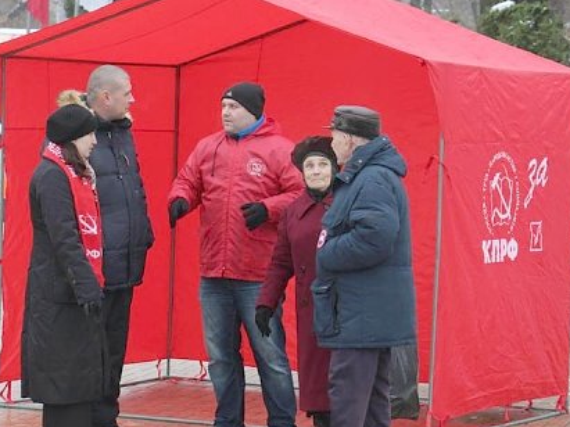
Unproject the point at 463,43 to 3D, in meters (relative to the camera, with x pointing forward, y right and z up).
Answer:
(9.44, 0.98, 0.93)

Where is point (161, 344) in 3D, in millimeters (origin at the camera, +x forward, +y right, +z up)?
(10932, -784, -833)

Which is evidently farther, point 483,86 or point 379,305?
point 483,86

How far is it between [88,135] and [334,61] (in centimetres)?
286

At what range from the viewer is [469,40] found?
31.6ft

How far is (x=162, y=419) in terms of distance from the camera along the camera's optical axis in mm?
9538

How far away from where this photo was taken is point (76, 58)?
9978mm

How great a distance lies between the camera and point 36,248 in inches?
309

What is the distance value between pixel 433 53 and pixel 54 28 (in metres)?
1.99

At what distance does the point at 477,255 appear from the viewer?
8975 mm

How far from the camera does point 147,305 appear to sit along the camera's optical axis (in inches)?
426

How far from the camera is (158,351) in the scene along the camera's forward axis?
10923 mm

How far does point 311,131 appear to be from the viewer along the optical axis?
34.5 ft

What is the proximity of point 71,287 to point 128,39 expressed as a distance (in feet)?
7.83

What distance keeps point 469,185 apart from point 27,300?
240cm

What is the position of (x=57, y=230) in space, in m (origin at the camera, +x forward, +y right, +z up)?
(7.67, -1.01, -0.08)

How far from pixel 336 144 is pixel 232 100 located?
102 centimetres

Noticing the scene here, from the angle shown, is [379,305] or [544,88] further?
[544,88]

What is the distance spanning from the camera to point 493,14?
2112 cm

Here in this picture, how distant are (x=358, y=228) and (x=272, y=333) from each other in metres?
1.38

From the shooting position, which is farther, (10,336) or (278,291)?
(10,336)
